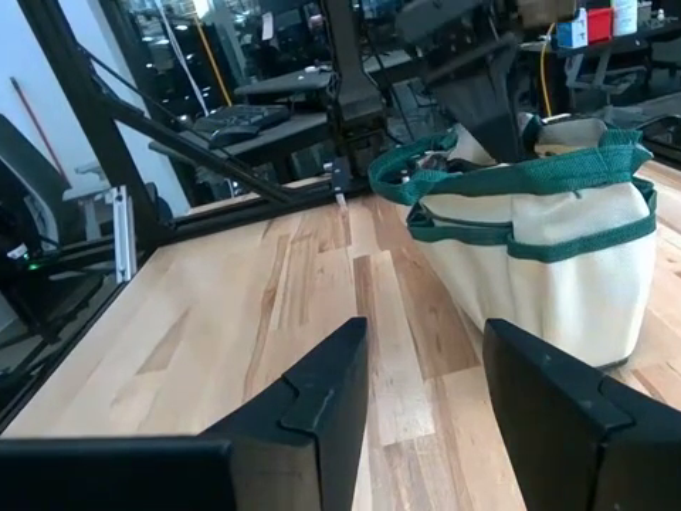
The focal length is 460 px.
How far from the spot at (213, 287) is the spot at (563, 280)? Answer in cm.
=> about 43.3 cm
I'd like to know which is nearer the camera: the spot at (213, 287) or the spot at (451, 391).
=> the spot at (451, 391)
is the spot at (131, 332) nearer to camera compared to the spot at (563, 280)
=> no
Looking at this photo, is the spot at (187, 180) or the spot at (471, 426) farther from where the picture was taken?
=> the spot at (187, 180)
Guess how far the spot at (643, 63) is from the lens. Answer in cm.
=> about 317.7 cm
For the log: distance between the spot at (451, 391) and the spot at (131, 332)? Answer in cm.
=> about 37.0 cm
